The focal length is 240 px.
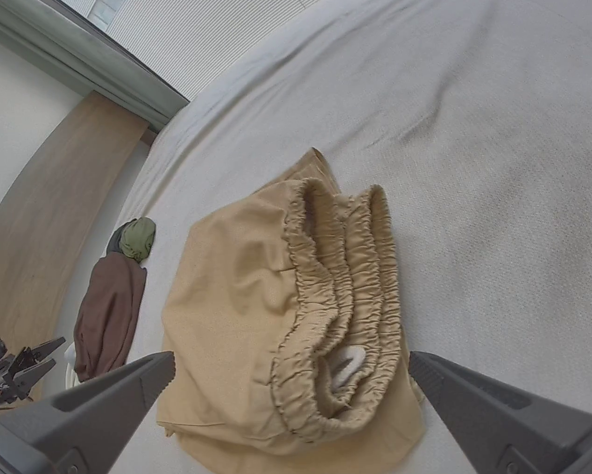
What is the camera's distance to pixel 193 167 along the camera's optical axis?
507 mm

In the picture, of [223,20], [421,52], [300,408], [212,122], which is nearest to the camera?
[300,408]

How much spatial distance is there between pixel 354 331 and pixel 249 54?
3.486ft

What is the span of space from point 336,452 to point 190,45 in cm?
145.4

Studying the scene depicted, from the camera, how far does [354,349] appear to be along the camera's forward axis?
0.121m

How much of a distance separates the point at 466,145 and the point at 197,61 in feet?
4.419

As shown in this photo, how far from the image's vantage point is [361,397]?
0.106 metres

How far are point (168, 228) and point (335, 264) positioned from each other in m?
0.404

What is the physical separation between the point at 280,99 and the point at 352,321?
38.1 cm

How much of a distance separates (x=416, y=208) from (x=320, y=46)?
0.431 m

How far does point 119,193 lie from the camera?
1.012 meters

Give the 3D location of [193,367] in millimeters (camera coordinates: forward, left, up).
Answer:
(147, 70, -90)

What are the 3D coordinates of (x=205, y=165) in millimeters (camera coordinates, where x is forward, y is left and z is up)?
(458, 182, 143)

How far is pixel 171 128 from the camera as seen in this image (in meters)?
1.044

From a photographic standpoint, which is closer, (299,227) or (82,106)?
(299,227)

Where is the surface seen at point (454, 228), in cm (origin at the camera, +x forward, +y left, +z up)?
(13.9, -10.2, 0.5)

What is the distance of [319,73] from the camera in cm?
34.7

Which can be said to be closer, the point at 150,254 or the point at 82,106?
the point at 150,254

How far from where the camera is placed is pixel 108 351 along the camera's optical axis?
0.368 m

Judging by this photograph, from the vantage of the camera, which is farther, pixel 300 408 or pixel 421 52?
pixel 421 52

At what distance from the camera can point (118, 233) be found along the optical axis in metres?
0.534

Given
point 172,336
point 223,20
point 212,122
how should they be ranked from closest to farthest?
1. point 172,336
2. point 212,122
3. point 223,20

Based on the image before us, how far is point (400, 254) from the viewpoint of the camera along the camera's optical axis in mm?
157
